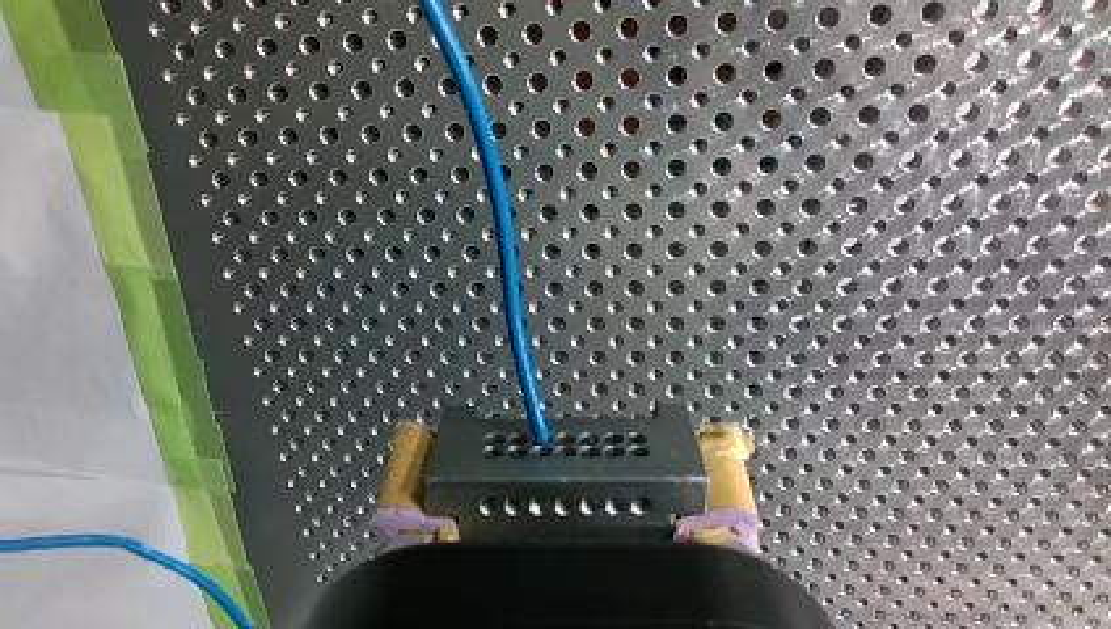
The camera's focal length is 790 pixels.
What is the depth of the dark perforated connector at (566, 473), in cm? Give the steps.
Physical size: about 4.1 cm
Opposite edges: (423, 473), (706, 473)
Size in the image = 706 - 423 = 283 px
Distance from the camera = focal length * physical size / size in the image = 790 * 4.1 / 283 = 11.4 cm
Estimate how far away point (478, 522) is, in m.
0.12
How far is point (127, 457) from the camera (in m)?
0.49
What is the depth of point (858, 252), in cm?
36.7
